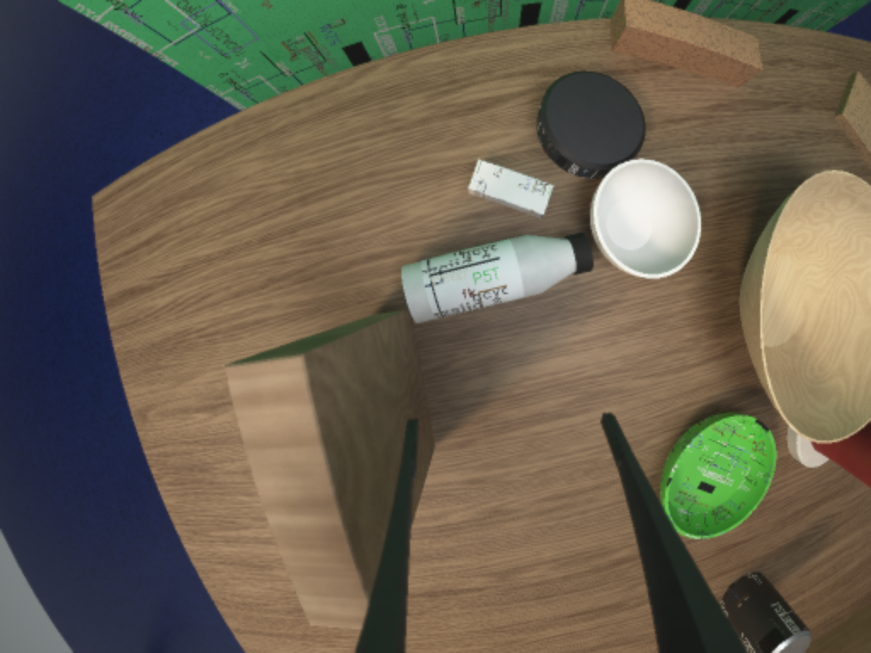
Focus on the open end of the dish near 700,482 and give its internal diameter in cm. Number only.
11.7
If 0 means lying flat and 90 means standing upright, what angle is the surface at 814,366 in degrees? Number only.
58
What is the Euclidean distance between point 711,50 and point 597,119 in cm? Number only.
13.5
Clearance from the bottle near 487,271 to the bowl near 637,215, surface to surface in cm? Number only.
0.5
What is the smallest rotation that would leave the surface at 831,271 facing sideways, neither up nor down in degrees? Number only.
33
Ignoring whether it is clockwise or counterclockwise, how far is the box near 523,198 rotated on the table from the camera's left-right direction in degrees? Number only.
19
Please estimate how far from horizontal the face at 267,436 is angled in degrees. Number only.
0
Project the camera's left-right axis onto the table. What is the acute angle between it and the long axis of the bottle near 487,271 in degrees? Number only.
14
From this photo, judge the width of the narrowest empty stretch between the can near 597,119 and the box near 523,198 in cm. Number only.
2.0
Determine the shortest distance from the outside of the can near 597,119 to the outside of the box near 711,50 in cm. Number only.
4.6
